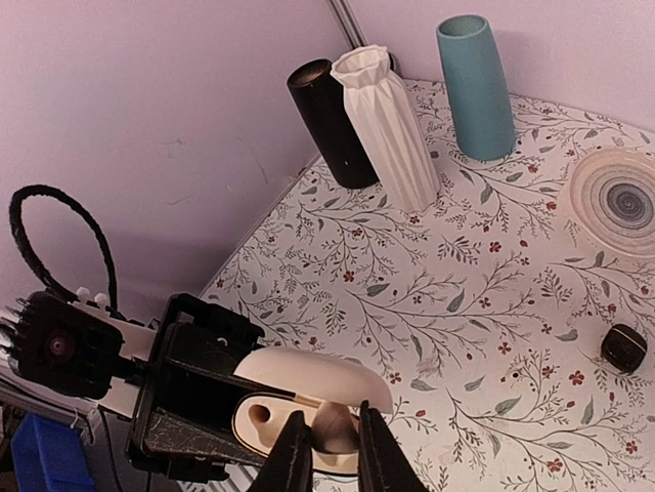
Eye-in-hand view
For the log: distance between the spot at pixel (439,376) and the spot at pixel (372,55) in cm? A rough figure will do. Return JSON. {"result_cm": 38}
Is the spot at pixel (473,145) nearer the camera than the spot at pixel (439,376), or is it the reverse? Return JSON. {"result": "spot at pixel (439,376)"}
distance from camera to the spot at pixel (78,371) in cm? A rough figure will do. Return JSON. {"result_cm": 11}
